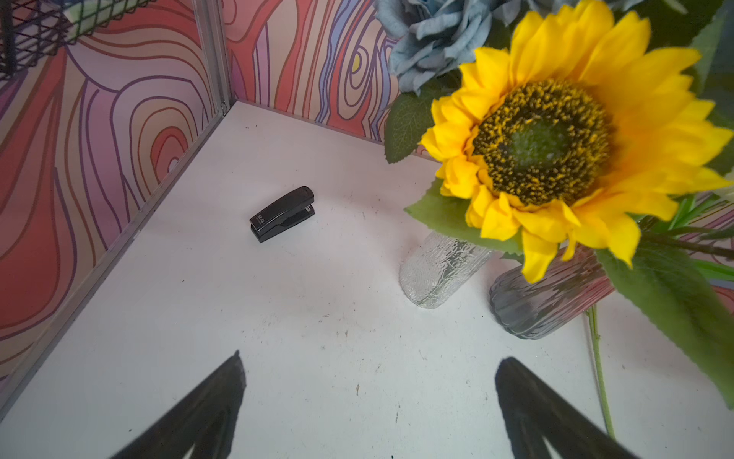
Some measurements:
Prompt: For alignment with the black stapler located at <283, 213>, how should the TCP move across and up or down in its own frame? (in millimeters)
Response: left 127 mm, then down 70 mm

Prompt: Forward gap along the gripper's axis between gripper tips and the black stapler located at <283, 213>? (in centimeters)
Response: around 28.8 cm

